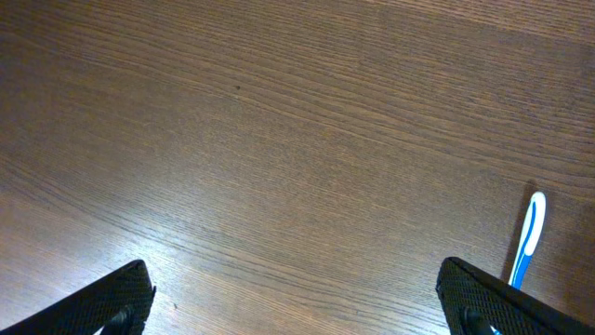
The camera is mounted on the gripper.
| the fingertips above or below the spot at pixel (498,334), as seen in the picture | above |
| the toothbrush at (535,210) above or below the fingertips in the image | above |
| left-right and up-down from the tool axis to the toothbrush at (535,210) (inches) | right: 7.2 and down: 2.3 |
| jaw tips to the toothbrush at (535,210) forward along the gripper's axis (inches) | 4.8 |
